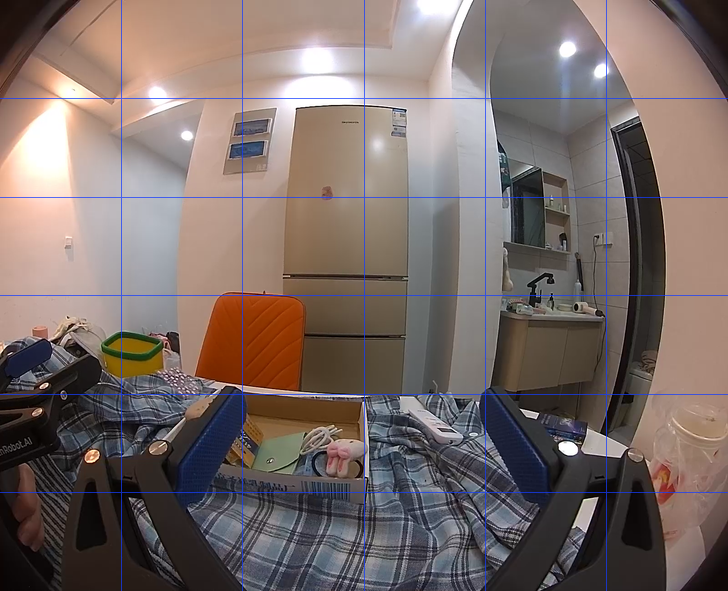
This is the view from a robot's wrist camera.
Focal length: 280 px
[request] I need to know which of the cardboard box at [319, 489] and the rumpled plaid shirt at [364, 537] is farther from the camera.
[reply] the cardboard box
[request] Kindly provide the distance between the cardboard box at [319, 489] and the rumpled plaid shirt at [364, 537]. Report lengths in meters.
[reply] approximately 0.067 m
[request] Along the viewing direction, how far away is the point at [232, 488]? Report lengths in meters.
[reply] approximately 0.222 m
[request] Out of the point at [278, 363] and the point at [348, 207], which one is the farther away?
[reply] the point at [348, 207]
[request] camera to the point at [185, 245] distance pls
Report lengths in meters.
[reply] approximately 1.574 m
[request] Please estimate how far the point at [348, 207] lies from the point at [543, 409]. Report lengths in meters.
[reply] approximately 1.982 m
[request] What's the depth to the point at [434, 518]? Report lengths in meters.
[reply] approximately 0.210 m
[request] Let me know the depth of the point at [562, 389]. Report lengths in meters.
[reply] approximately 1.699 m
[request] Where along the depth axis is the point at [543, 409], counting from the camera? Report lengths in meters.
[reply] approximately 1.721 m
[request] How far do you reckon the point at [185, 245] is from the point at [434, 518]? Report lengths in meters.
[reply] approximately 1.961 m
